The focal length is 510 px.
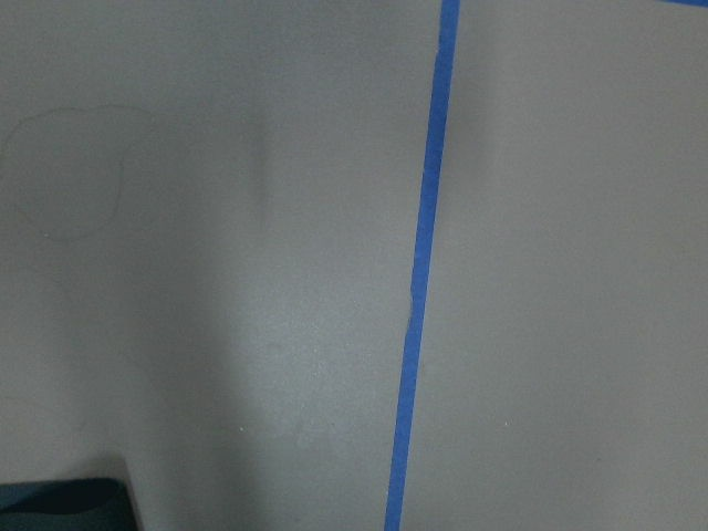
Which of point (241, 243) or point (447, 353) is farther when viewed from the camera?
point (447, 353)

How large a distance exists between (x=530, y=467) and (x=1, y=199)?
1.154ft

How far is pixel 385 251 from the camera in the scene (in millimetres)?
296

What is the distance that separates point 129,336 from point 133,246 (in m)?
0.05

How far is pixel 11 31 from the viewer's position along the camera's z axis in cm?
25.4

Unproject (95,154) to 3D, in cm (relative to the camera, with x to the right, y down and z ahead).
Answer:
(-13.7, -5.8, 26.9)

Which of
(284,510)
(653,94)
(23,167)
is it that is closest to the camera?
(23,167)

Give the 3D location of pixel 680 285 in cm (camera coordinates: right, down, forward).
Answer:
(20.5, 1.4, 32.0)

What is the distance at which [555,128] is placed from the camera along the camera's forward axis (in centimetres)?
29.2

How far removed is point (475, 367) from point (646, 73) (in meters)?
0.20

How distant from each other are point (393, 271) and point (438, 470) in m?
0.14

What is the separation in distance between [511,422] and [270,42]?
268mm

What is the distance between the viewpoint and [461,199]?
11.59 inches

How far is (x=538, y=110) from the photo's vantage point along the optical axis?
0.947 ft

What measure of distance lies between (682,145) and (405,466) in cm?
25.8

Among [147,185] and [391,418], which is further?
[391,418]

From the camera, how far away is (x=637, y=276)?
315 mm

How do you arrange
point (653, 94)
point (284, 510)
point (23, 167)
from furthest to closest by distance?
point (284, 510)
point (653, 94)
point (23, 167)

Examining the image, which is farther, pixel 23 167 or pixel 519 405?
pixel 519 405

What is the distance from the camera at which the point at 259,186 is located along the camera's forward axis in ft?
0.92

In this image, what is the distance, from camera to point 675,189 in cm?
30.7

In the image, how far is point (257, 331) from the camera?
0.30m

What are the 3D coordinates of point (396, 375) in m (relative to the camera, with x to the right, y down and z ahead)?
(0.026, 0.068, 0.312)
